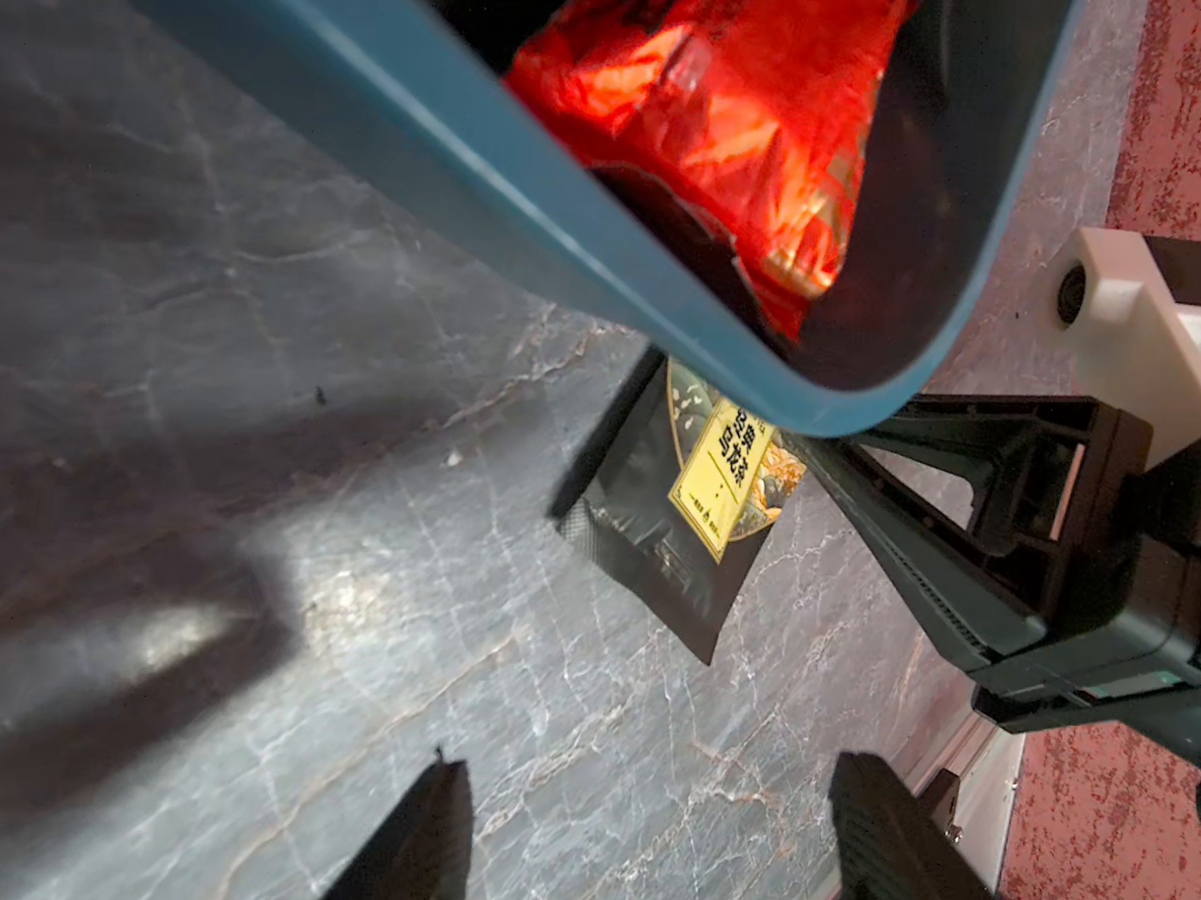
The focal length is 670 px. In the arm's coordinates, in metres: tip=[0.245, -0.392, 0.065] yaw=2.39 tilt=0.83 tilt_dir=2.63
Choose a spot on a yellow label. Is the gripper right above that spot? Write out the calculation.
Yellow label: at (710, 489)
Spot straight below the gripper: (459, 637)
Offset right in the image: about 0.069 m
Offset up in the image: about 0.010 m
Image right, in the arm's axes = (cos(yaw), sin(yaw)) = (cos(2.39), sin(2.39)) = (-0.731, 0.683)
Image up, in the arm's axes = (-sin(yaw), cos(yaw)) = (-0.683, -0.731)
Move = offset right * image right + offset up * image up = 0.069 * (-0.731, 0.683) + 0.010 * (-0.683, -0.731) = (-0.057, 0.040) m
Target = tip + move = (0.245, -0.392) + (-0.057, 0.040) = (0.188, -0.352) m
Length of the move = sqrt((-0.057)^2 + 0.040^2) = 0.070 m
Lined up (within 0.02 m)? 0.070 >= 0.02, so no
